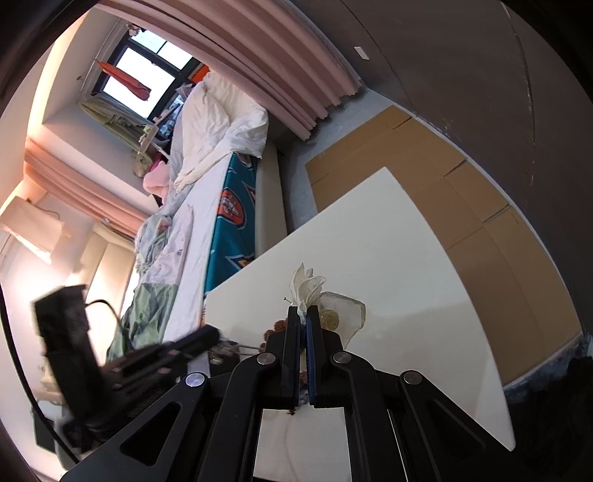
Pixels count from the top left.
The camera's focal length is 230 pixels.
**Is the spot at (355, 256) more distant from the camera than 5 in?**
Yes.

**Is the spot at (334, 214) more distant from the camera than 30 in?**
No.

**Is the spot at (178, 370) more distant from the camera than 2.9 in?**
Yes.

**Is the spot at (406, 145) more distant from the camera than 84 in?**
No.

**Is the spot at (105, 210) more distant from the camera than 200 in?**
No.

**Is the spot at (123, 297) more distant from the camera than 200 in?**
No.

